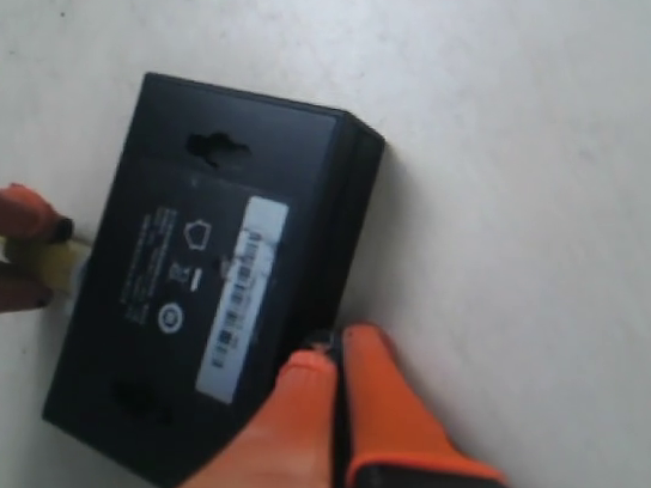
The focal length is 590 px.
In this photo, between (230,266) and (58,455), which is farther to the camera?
(58,455)

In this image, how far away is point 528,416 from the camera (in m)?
0.112

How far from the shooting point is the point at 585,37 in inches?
4.31

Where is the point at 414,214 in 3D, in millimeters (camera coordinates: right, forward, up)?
(19, 123, 6)

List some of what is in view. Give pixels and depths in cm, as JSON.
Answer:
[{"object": "box", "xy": [216, 288], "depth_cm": 11.3}]

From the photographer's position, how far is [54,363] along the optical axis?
0.550ft

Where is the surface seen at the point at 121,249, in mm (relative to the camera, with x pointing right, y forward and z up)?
(-42, 124, -1)

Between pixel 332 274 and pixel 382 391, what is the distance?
33 mm

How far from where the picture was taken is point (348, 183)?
0.373ft

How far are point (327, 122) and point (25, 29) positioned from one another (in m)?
0.128

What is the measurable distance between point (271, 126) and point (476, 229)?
1.79 inches

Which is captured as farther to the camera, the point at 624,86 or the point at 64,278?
the point at 64,278

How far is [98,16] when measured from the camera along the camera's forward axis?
169 millimetres

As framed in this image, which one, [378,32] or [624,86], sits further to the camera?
[378,32]

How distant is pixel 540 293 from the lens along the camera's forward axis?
4.39 inches

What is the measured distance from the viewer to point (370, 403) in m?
0.088

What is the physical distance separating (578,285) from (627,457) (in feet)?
0.100

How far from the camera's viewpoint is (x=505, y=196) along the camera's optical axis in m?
0.115
